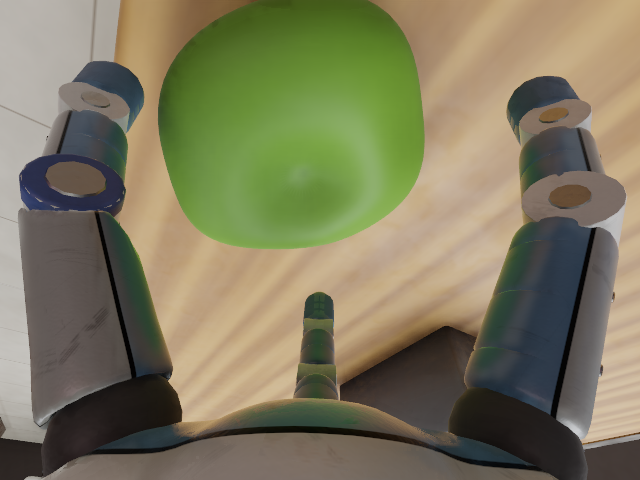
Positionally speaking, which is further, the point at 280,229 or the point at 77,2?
the point at 77,2

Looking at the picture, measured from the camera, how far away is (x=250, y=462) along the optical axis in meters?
0.027

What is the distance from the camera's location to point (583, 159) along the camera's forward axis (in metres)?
0.071

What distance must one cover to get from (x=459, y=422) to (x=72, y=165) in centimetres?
9.2

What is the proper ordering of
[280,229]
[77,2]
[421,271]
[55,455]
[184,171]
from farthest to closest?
[77,2] > [421,271] > [280,229] > [184,171] > [55,455]

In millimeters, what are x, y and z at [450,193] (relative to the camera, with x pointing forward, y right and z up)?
(221, 96, 34)

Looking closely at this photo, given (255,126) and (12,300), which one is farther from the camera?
(12,300)

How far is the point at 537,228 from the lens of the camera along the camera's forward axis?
2.51 inches

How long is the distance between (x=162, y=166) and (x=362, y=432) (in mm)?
226

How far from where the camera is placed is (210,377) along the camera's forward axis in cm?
46.5

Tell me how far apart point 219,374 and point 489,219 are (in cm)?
42.2

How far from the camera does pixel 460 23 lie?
0.151m

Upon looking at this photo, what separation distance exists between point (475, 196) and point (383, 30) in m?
0.158

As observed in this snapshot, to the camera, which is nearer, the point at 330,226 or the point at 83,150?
the point at 83,150

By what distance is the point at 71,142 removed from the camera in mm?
71

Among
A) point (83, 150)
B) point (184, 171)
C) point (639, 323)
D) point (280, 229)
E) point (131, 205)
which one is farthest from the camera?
point (639, 323)

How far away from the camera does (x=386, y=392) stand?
0.380 metres

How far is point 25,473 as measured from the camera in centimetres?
404.3

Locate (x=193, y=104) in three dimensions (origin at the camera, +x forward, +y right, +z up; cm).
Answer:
(9.8, -4.1, 4.4)

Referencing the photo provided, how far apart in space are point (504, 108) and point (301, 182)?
134mm

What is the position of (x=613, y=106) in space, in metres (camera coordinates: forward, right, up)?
(0.176, 0.172, 0.078)

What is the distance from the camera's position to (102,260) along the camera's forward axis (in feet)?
0.187

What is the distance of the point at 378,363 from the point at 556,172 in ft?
1.286
